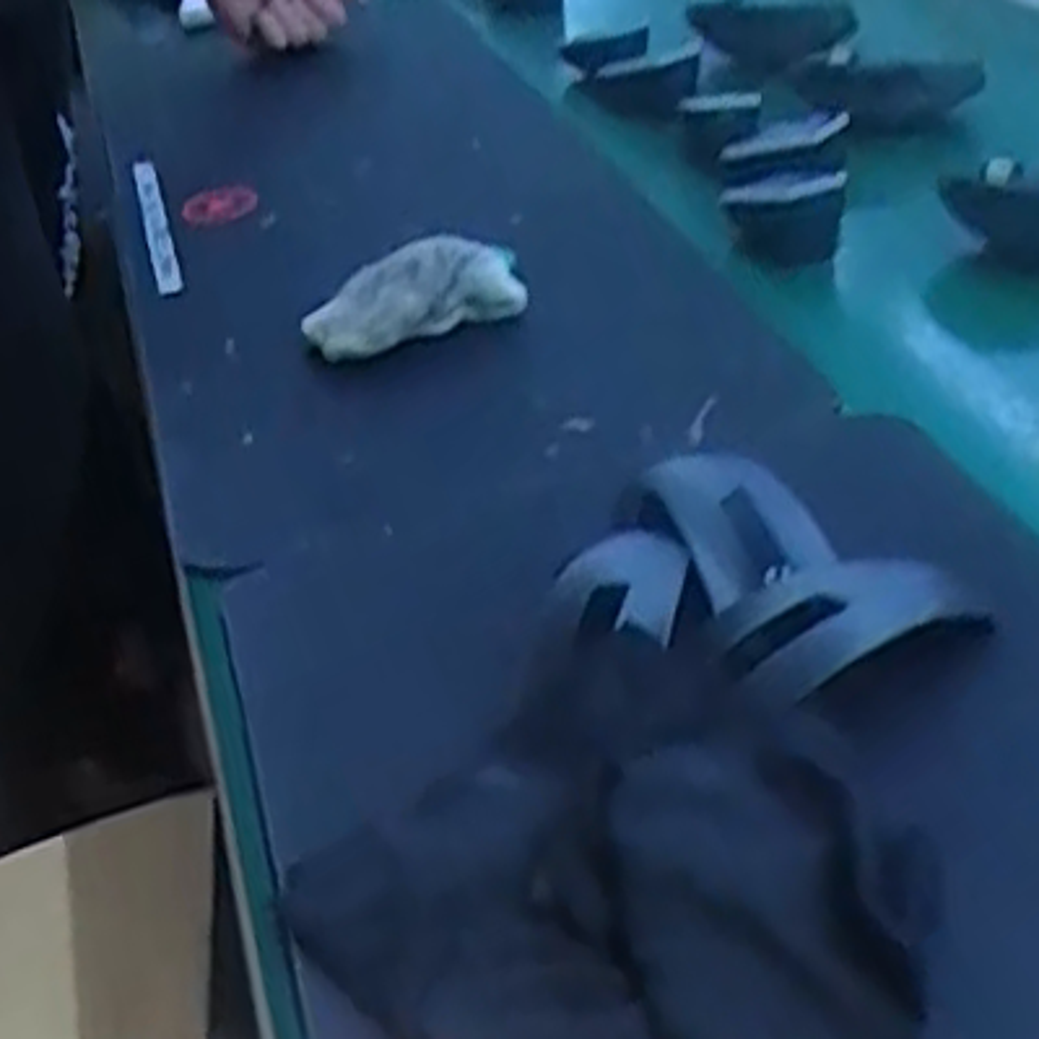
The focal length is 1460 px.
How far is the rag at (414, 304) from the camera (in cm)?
72.9
